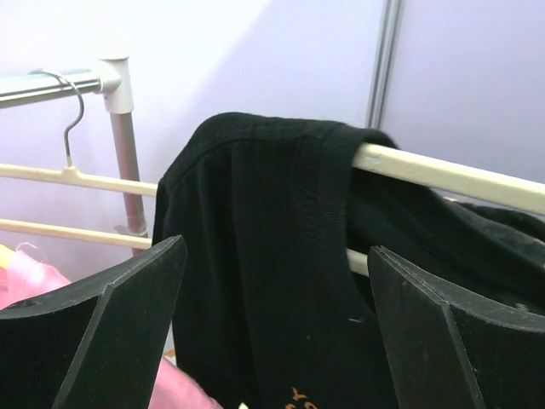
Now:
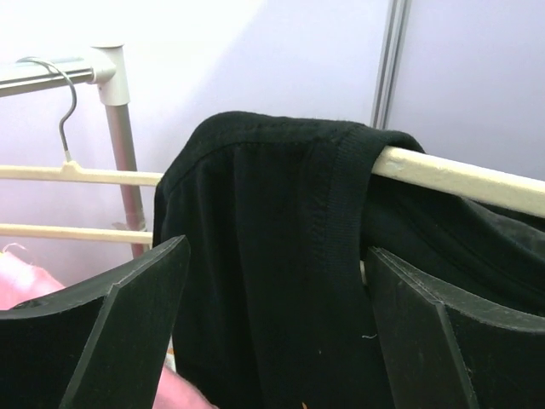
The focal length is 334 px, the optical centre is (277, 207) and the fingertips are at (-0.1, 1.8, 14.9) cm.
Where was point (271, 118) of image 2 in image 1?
[264, 118]
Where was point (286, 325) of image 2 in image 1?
[279, 314]
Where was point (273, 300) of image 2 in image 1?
[268, 291]
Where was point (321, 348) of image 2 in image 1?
[310, 334]
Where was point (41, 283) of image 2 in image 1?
[51, 280]
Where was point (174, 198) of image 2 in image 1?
[176, 192]
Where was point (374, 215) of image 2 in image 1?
[357, 205]
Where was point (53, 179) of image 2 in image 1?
[52, 181]
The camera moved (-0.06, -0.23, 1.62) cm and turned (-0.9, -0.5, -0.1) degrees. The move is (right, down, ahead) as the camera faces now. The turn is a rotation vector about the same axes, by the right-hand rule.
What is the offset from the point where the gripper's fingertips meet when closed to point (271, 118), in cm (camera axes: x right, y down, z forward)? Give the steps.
Match in image 1: (264, 118)
Lens distortion: small
Corrected for the turn = (264, 118) rotated by (0.9, 0.5, 0.1) degrees = (267, 112)
Disparity in y = 112 - 118 = -6 px, too small to triangulate
Depth by eye ≈ 14.5 cm
Right of the camera = (x - centre x) * depth / focal length = (271 - 277) * 14.5 / 334 = -0.3 cm
Down from the camera = (y - centre y) * depth / focal length = (118 - 207) * 14.5 / 334 = -3.9 cm
Offset = (right, down, depth) - fingertips = (-0.3, -3.9, 14.5) - (-0.1, 1.8, 14.9) = (-0.2, -5.7, -0.4) cm
If I closed now, would that point be between the fingertips? no
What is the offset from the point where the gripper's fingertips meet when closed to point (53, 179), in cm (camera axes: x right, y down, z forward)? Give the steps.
Match in image 1: (52, 181)
Lens distortion: small
Corrected for the turn = (52, 181) rotated by (0.9, 0.5, 0.1) degrees = (56, 175)
Disparity in y = 175 - 179 = -4 px, too small to triangulate
Depth by eye ≈ 27.9 cm
Right of the camera ≈ -19.0 cm
Down from the camera ≈ -2.4 cm
Offset = (right, down, depth) - fingertips = (-19.0, -2.4, 27.9) - (-0.1, 1.8, 14.9) = (-18.9, -4.2, 13.0) cm
If I closed now, would that point be between the fingertips? no
